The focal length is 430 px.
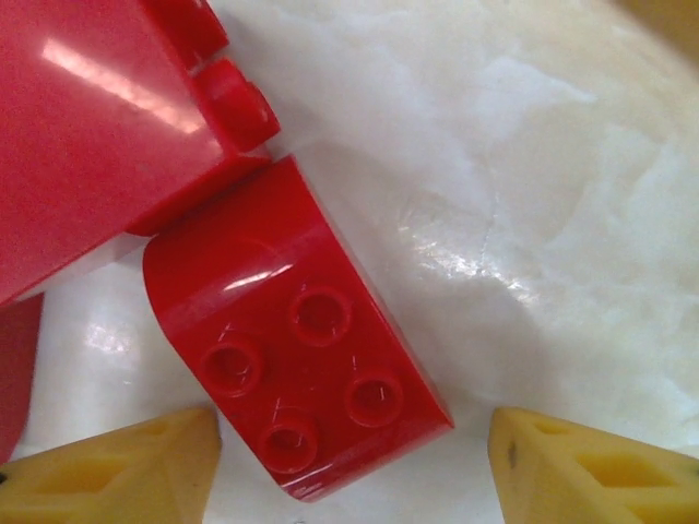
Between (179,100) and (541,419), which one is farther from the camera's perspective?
(541,419)

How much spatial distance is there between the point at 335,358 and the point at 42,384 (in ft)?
0.220

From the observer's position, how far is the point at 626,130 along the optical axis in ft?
0.269

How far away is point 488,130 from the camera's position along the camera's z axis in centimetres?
8.1

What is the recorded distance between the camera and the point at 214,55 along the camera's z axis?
7.5cm

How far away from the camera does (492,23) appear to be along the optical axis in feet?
0.252

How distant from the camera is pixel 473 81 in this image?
7.9 centimetres

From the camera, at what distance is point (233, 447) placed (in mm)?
94

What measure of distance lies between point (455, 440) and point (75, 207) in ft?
0.281

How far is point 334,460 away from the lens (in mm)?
72

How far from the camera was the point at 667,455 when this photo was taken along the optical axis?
0.223 feet

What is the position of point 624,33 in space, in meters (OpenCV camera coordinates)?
(0.050, -0.043, 0.078)

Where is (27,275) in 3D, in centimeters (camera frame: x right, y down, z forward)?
(-4.1, 0.1, 5.4)

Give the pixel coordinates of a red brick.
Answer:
(295, 371)

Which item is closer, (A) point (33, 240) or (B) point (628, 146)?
(A) point (33, 240)

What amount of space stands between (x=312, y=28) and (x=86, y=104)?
43mm

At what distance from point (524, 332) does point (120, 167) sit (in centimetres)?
8.0

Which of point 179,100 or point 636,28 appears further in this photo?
point 636,28
